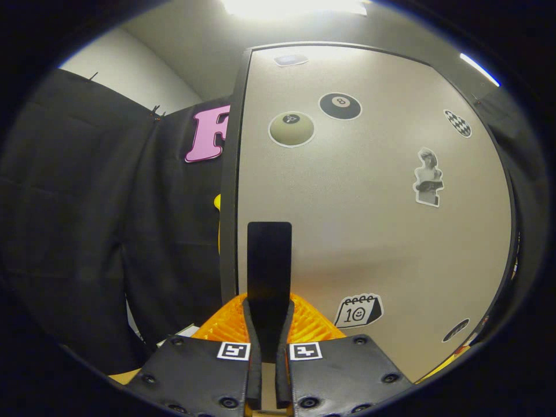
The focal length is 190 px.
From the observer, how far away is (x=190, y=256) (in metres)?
0.67

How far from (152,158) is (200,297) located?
789 mm

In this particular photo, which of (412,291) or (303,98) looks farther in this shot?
(303,98)

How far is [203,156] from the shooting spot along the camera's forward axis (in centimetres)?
71.0

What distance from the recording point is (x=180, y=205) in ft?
2.35

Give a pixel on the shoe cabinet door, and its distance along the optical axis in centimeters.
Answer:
[359, 232], 13.8 centimeters

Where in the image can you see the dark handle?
(269, 263)

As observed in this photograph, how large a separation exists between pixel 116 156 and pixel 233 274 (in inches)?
38.61

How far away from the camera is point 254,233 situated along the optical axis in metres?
0.12

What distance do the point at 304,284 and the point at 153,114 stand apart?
1.33 meters

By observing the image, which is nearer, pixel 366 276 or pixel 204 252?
pixel 366 276

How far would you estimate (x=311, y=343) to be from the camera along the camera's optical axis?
0.06m

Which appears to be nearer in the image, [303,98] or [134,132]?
[303,98]

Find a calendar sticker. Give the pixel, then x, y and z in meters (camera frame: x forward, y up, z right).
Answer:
[358,310], at (0.128, -0.097, 0.069)

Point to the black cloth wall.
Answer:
(88, 220)

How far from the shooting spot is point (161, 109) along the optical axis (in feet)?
3.80

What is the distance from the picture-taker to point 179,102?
1.36 m

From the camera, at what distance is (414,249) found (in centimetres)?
12.7

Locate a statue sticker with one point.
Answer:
(428,176)

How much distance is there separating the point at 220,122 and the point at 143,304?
98.6 cm

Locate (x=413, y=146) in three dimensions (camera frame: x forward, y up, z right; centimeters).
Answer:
(13.6, 6.8, 12.8)

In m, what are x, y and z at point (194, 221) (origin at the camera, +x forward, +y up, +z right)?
(0.690, -0.056, -0.324)

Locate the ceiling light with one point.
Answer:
[290, 5]
